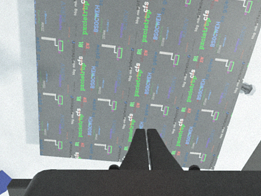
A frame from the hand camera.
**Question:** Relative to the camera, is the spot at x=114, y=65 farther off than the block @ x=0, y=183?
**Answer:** nope

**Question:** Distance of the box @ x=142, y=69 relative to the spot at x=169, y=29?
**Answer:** 0.048 meters

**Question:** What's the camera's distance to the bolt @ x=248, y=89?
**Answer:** 0.255 meters

